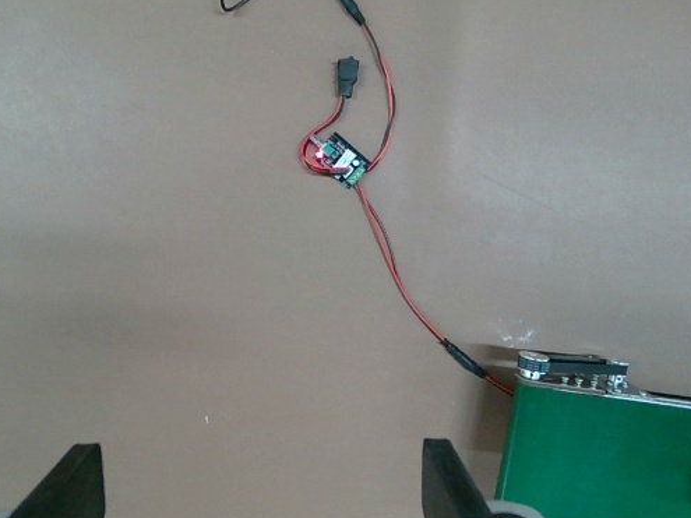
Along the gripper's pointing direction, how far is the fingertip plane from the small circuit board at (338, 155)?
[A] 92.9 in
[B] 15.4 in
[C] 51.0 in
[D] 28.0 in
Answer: B
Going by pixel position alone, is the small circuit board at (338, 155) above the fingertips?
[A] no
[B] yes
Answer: B
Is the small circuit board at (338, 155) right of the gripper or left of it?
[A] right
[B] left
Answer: A
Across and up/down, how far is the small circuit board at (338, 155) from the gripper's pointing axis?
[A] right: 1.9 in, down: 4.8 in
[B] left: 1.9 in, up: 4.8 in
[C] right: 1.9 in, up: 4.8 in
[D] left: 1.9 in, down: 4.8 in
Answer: C
